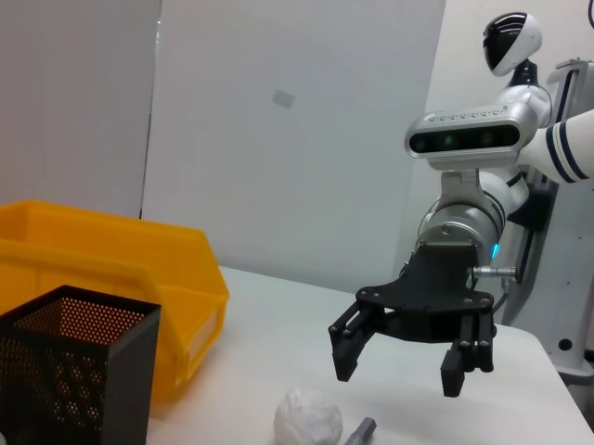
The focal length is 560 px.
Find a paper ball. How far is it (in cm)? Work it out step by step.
Location: (309, 418)
Opposite edges: (275, 416), (342, 416)
Apparent size = 342 - 275 = 67 px
True size: about 5.0 cm
Distance = focal length * true size / apparent size = 560 * 5.0 / 67 = 41.8 cm
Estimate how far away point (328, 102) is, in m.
0.81
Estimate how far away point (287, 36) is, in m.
0.80
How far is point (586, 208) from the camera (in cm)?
186.4
